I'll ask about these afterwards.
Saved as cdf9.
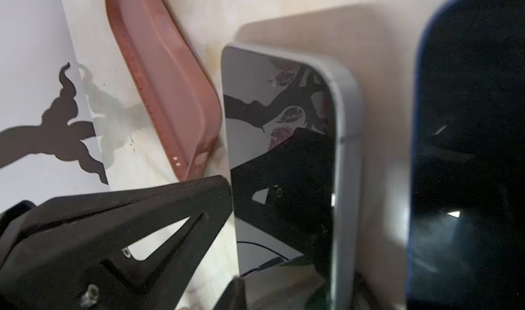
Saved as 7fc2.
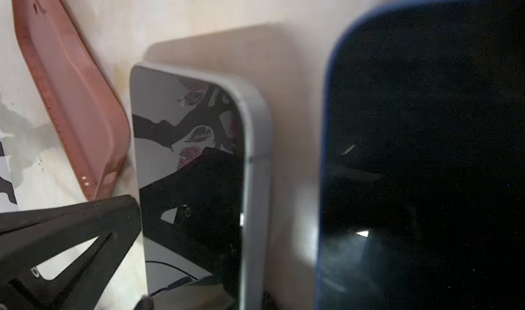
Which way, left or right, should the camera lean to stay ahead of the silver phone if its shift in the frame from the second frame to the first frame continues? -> Right.
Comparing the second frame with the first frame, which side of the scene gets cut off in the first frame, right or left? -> Right.
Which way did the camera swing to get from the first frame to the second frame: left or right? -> Right.
